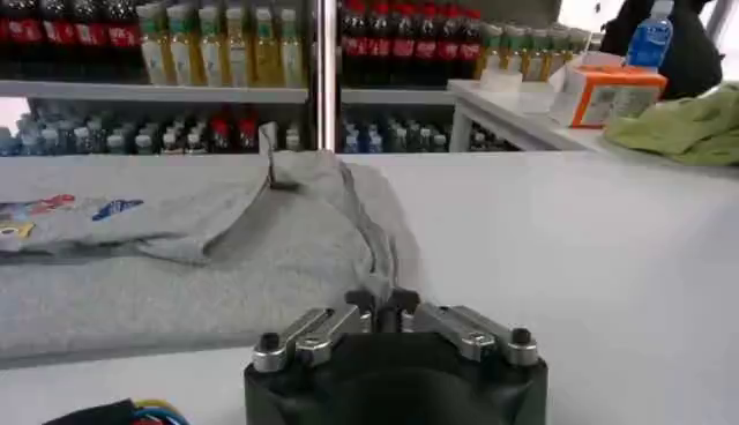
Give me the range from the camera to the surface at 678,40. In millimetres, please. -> ~904 millimeters
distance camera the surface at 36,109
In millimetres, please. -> ~1020 millimeters
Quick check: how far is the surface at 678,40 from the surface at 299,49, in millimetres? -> ~944 millimeters
